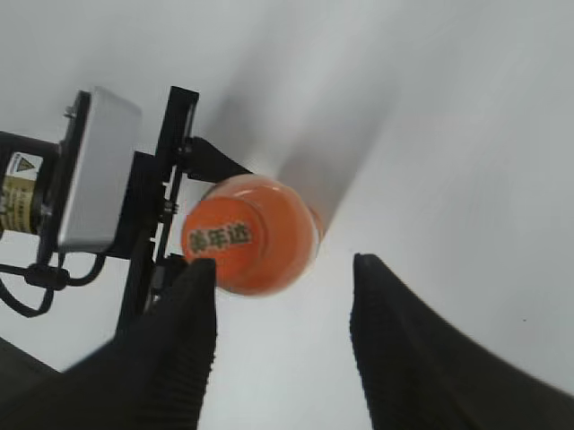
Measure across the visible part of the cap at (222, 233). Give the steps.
Real size ≈ 2.9 cm
Edge pixels: (192, 211), (257, 260)
Apparent size = √((257 - 192)² + (260 - 211)²) = 81 px
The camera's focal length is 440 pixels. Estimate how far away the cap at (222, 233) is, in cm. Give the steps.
Distance from the camera = focal length × real size / apparent size = 440 × 2.9 / 81 = 15.8 cm
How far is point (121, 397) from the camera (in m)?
0.06
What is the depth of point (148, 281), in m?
0.27
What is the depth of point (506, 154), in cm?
37.3
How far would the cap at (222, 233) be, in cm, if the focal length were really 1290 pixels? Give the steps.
Distance from the camera = focal length × real size / apparent size = 1290 × 2.9 / 81 = 46.2 cm
